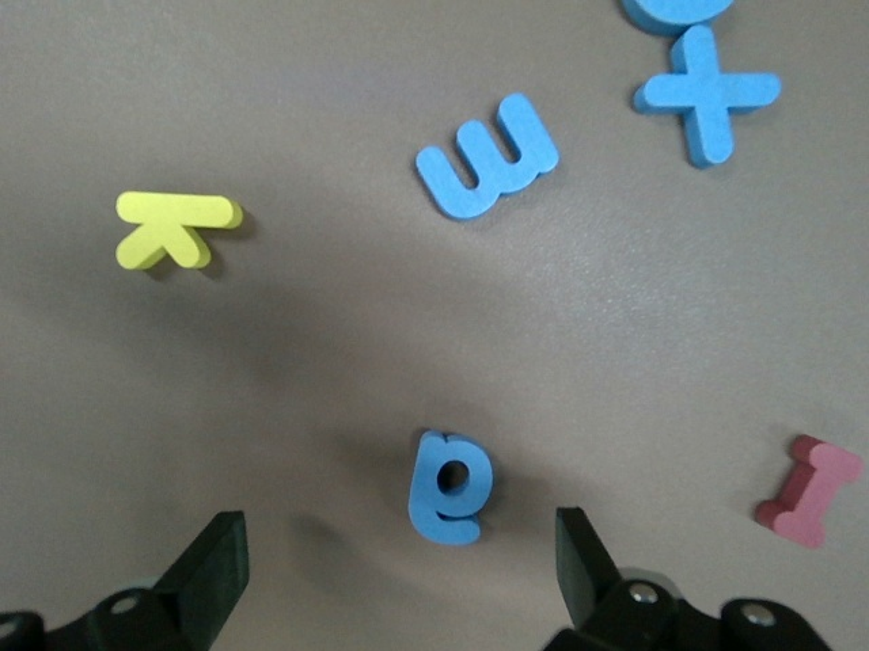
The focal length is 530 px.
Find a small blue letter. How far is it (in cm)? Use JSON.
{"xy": [441, 514], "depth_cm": 16.1}
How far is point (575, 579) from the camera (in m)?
0.129
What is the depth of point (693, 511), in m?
0.165
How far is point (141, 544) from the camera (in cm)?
16.7
